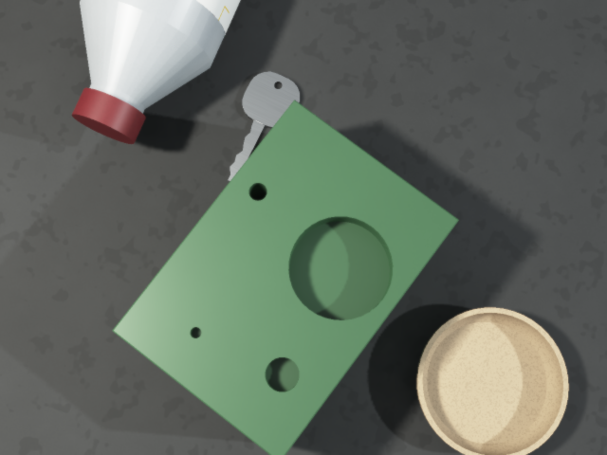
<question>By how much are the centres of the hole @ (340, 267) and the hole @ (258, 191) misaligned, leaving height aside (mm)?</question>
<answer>46</answer>
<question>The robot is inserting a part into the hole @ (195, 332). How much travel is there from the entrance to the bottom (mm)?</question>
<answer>5</answer>
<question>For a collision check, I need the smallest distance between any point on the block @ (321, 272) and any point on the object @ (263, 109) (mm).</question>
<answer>8</answer>
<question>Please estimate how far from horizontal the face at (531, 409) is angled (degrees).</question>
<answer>0</answer>
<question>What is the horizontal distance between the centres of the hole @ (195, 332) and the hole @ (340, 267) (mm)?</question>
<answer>64</answer>
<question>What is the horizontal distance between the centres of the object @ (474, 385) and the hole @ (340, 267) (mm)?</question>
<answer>85</answer>
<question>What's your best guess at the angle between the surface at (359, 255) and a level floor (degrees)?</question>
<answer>0</answer>
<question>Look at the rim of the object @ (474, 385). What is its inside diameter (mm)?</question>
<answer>63</answer>
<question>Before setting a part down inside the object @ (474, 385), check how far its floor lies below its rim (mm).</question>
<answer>12</answer>
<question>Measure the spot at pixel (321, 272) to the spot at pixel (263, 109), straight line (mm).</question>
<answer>101</answer>
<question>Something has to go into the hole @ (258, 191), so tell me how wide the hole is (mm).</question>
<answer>7</answer>
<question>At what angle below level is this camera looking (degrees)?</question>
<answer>81</answer>
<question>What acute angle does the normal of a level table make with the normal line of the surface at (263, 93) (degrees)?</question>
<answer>0</answer>
